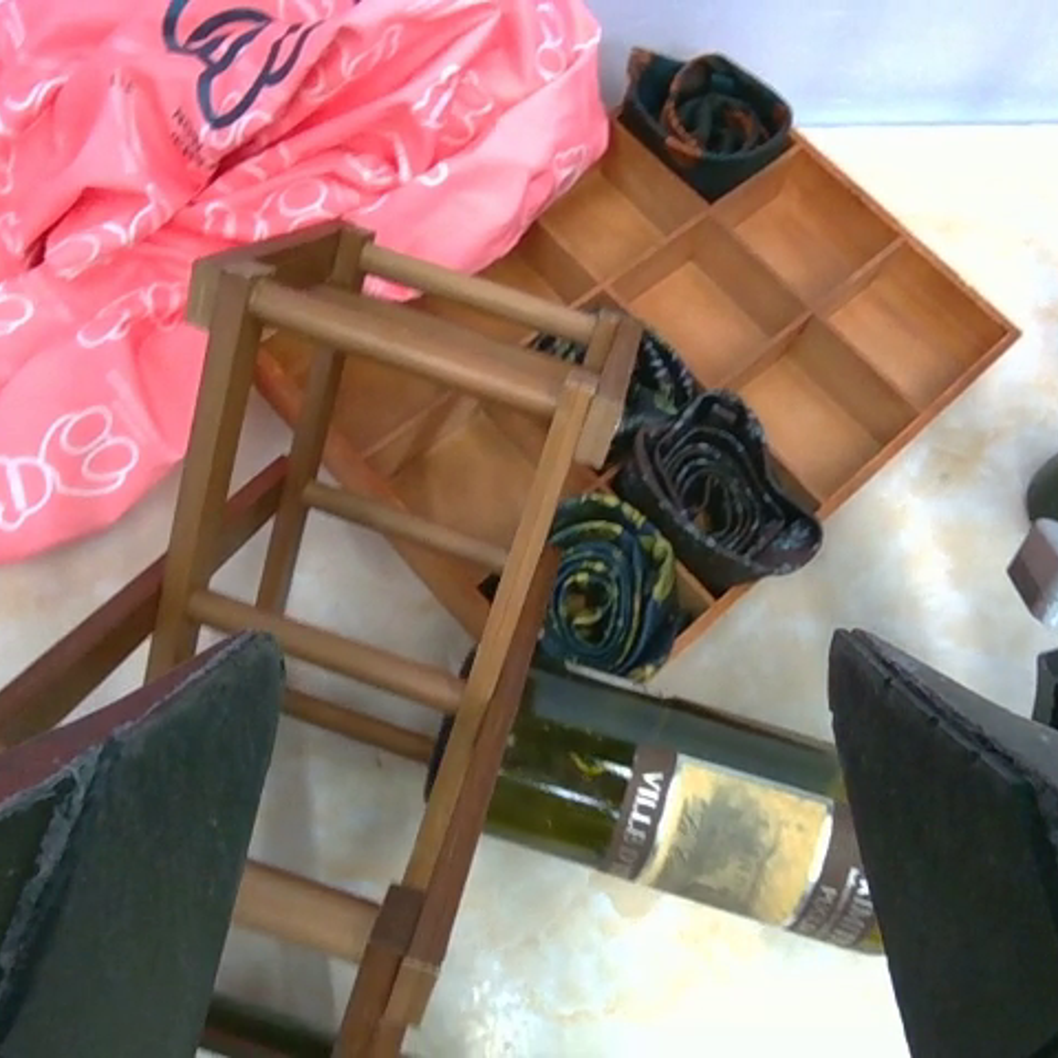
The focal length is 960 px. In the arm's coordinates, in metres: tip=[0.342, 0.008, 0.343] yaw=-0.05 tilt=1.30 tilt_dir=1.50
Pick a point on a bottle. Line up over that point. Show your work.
Bottle: pixel (662, 792)
Where the gripper would land: (494, 835)
Offset right in the image: about 0.059 m
Offset up in the image: about 0.012 m
Image right, in the arm's axes = (cos(yaw), sin(yaw)) = (cos(-0.05), sin(-0.05)) = (0.999, -0.050)
Image up, in the arm's axes = (-sin(yaw), cos(yaw)) = (0.050, 0.999)
Move = offset right * image right + offset up * image up = 0.059 * (0.999, -0.050) + 0.012 * (0.050, 0.999) = (0.060, 0.009) m
Goal = tip + move = (0.342, 0.008) + (0.060, 0.009) = (0.402, 0.017) m
Distance to move = sqrt(0.060^2 + 0.009^2) = 0.061 m
Lined up before the move (within 0.02 m)? 0.061 >= 0.02, so no
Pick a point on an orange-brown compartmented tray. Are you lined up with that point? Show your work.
Orange-brown compartmented tray: pixel (818, 318)
Where the gripper would land: (494, 835)
Offset right in the image: about 0.173 m
Offset up in the image: about 0.282 m
Image right, in the arm's axes = (cos(yaw), sin(yaw)) = (cos(-0.05), sin(-0.05)) = (0.999, -0.050)
Image up, in the arm's axes = (-sin(yaw), cos(yaw)) = (0.050, 0.999)
Move = offset right * image right + offset up * image up = 0.173 * (0.999, -0.050) + 0.282 * (0.050, 0.999) = (0.187, 0.273) m
Goal = tip + move = (0.342, 0.008) + (0.187, 0.273) = (0.529, 0.281) m
Distance to move = sqrt(0.187^2 + 0.273^2) = 0.331 m
Lined up (within 0.02 m)? 0.331 >= 0.02, so no
